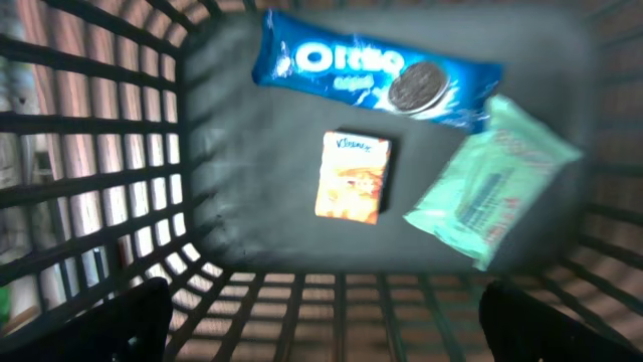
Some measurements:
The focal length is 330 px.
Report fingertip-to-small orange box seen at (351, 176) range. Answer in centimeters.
approx. 18.2 cm
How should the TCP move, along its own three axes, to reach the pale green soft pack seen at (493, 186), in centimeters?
14.1 cm to the right, 5.1 cm down, 17.1 cm forward
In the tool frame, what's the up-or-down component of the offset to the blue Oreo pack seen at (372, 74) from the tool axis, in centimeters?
3.3 cm up
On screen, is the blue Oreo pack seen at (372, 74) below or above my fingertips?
above
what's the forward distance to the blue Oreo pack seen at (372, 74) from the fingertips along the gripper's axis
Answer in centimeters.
approx. 20.8 cm
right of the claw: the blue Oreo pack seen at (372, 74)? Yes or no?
yes
